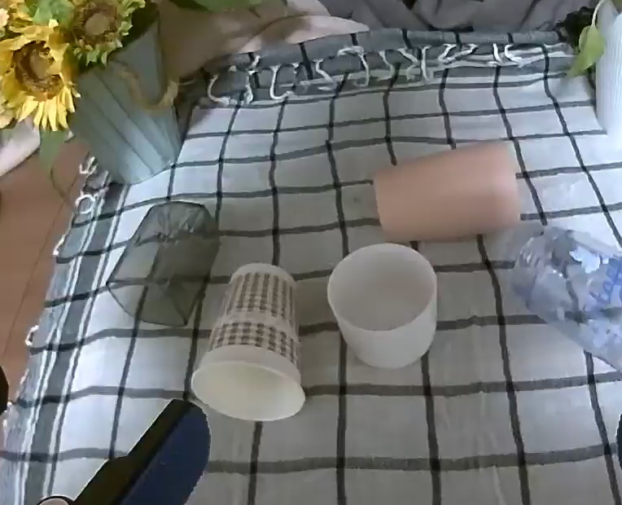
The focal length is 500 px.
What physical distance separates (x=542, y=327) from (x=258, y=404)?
0.206 meters

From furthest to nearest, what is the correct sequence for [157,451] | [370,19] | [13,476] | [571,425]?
[370,19] → [13,476] → [571,425] → [157,451]

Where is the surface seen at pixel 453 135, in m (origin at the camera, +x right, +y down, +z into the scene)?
(0.139, -0.118, 0.478)

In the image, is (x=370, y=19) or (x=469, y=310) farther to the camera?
(x=370, y=19)

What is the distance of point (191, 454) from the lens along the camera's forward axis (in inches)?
3.95

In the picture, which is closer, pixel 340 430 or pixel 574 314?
pixel 574 314

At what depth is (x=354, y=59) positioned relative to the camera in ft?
1.827

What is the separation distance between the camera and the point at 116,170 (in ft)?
1.737

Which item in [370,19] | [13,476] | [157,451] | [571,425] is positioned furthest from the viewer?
[370,19]

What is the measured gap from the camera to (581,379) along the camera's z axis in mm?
295

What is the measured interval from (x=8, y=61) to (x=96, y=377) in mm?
271

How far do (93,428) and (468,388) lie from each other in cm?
28.9

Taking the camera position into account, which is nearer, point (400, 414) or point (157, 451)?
point (157, 451)

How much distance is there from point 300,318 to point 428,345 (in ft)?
0.340

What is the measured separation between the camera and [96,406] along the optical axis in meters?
0.369

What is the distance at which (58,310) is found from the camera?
44.5 centimetres

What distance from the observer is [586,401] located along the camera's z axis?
0.285 metres

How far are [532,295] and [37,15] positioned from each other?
0.436 m

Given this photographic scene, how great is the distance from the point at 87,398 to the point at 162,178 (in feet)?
0.838

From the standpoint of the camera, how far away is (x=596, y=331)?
269 mm

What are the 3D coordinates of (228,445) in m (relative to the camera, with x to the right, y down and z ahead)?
(-0.061, 0.132, 0.328)

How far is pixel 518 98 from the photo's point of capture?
0.501 m

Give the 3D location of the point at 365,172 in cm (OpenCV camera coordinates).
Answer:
(5.0, -7.6, 47.0)
